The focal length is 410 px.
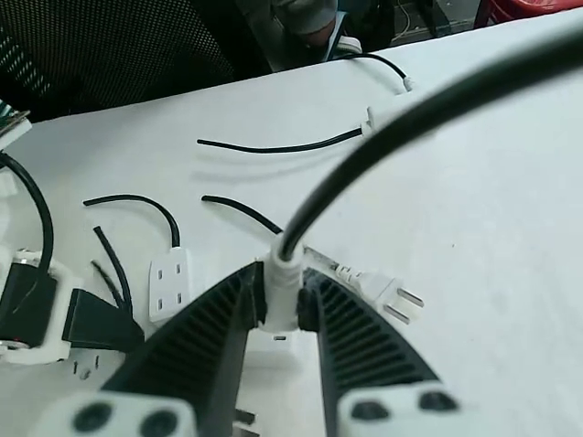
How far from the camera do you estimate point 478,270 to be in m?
0.231

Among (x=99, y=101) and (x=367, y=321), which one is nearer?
(x=367, y=321)

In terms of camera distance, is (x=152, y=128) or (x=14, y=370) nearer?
(x=14, y=370)

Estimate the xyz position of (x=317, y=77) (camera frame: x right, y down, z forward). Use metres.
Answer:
(0.023, -0.129, 0.378)

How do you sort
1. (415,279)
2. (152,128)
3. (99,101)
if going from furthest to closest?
(99,101)
(152,128)
(415,279)

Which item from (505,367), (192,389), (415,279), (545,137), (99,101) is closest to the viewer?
(192,389)

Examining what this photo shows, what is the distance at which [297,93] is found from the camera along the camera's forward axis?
0.369 meters

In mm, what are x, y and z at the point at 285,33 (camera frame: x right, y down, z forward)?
(-8, -226, 506)

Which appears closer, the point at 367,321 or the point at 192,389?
the point at 192,389

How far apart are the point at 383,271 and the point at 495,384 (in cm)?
8.0

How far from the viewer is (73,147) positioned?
39.8cm

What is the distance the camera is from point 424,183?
276mm

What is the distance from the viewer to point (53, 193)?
36.4 centimetres

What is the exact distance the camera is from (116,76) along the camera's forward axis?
0.473m

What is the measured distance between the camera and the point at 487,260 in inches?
9.18

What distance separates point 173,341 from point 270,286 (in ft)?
0.117

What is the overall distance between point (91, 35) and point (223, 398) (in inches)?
17.61

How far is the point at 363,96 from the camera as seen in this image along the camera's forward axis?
346mm

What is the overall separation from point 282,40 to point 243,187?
27.1 cm

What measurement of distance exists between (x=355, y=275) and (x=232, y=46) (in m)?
0.312

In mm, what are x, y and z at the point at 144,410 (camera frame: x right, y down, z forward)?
(-26, 34, 74)

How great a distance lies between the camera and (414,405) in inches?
2.94

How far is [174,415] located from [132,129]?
1.207ft
